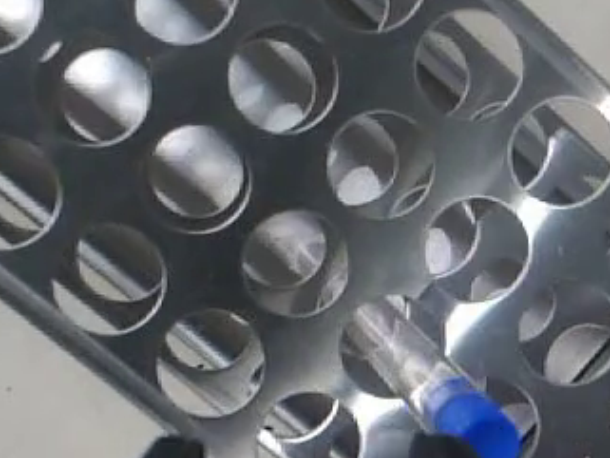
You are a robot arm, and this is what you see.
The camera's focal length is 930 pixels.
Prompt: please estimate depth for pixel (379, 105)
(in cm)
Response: 18.5 centimeters

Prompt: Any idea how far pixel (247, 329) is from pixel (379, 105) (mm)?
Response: 53 millimeters

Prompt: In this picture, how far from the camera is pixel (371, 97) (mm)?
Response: 184 millimeters

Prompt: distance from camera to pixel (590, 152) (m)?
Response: 0.192 meters

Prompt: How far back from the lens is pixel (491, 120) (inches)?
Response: 7.4 inches

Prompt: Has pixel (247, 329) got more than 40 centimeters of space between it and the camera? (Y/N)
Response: N

